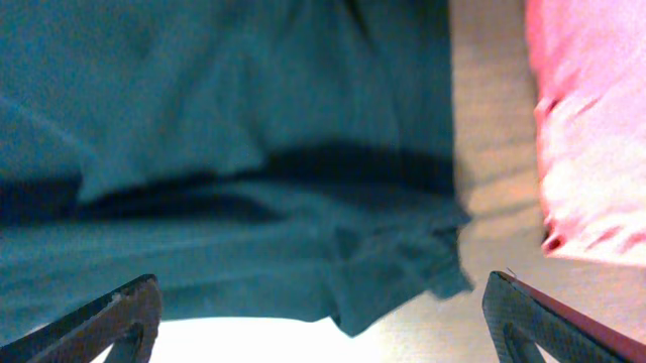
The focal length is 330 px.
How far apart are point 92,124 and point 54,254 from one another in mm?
85

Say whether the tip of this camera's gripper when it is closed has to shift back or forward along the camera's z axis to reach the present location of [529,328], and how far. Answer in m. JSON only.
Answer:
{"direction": "back", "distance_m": 0.023}

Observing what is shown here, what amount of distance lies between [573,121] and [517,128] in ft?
0.10

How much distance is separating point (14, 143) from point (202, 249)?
0.458 feet

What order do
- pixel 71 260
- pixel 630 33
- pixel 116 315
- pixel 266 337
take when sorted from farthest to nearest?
pixel 266 337 → pixel 71 260 → pixel 630 33 → pixel 116 315

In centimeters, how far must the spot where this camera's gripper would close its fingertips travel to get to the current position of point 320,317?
14.6

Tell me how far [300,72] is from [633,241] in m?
0.24

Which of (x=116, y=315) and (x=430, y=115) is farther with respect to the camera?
(x=430, y=115)

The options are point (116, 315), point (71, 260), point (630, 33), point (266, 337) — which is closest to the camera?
point (116, 315)

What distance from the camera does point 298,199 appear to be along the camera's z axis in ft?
0.63

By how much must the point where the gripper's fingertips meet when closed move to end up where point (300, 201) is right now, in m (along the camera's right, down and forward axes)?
(-0.011, -0.022, 0.098)

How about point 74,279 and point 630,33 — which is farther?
point 74,279

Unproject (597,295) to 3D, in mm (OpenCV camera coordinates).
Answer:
(196, 82, 230)

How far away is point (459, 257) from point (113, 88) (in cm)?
24.9

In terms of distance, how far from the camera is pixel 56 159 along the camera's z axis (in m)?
0.21

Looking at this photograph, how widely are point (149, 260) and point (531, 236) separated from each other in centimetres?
25.5

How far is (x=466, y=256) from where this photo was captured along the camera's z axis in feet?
0.74

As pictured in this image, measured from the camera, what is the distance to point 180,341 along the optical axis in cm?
25.2

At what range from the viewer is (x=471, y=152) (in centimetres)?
20.6

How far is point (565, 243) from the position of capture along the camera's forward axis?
0.694 feet

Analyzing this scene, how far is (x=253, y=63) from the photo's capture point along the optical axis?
19.5 centimetres

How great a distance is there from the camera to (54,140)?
20.8 cm

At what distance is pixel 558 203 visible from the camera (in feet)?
0.68

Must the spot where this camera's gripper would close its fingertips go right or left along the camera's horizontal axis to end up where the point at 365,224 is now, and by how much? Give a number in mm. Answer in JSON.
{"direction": "right", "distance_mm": 27}

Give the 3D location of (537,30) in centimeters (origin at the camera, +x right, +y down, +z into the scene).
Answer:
(12.4, -8.5, 18.4)

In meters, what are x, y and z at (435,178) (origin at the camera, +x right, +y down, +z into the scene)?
(0.074, -0.001, 0.211)

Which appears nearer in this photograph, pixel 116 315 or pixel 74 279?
pixel 116 315
